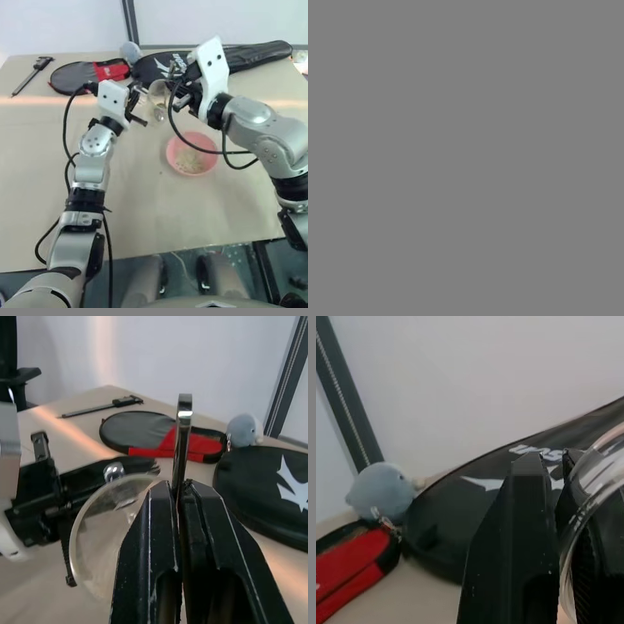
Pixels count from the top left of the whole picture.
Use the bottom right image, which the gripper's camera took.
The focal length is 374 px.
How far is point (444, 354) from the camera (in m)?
0.733
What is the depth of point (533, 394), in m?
0.821
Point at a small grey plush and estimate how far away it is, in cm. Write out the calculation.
Pixel: (380, 489)
Edge pixels: (366, 519), (398, 467)
Apparent size = sqrt((398 - 366)^2 + (519 - 467)^2) = 61 px
Real size: about 6.4 cm
Distance = focal length * real size / apparent size = 374 * 6.4 / 61 = 39.2 cm
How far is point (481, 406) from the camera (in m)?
0.775
